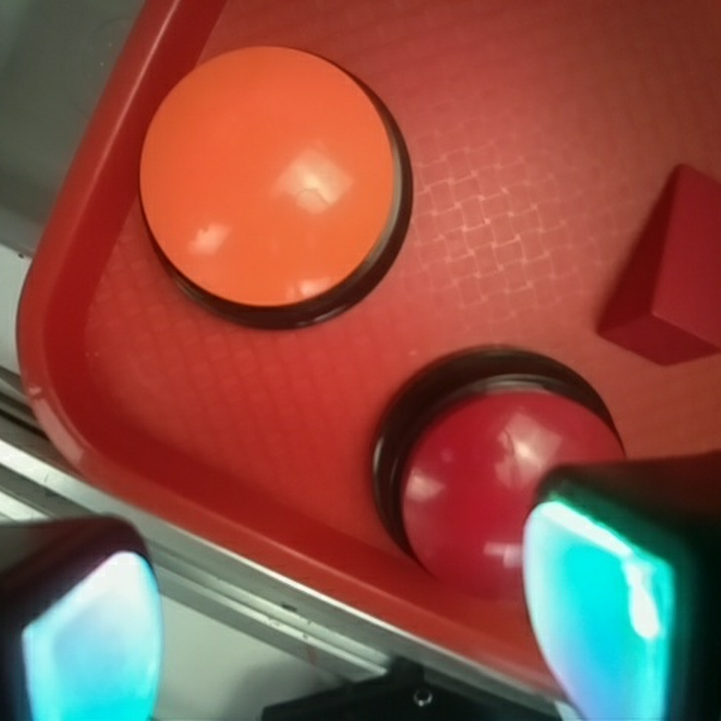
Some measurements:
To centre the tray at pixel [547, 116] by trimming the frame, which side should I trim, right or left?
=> left
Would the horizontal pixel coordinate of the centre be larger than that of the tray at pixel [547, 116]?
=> no
